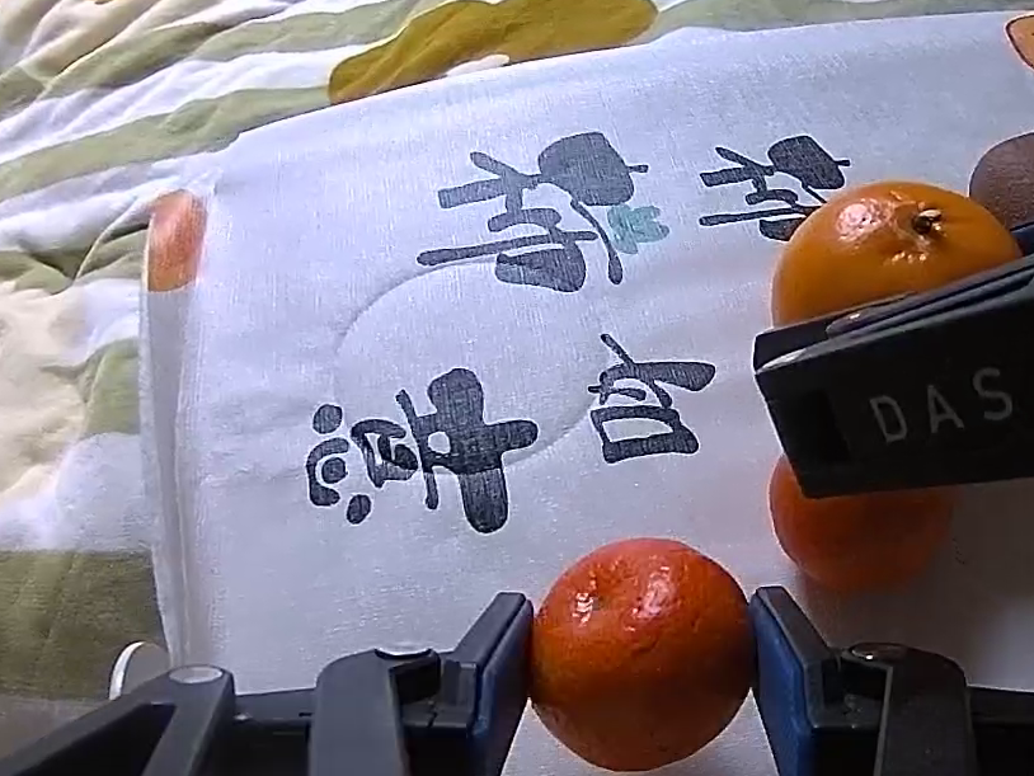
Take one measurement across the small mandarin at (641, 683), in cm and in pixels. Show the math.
Actual span: about 3.6 cm
Opposite edges: (641, 539), (641, 772)
Apparent span = 772 - 539 = 233 px
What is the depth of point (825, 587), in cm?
18.5
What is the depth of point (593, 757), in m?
0.136
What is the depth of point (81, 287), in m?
0.537
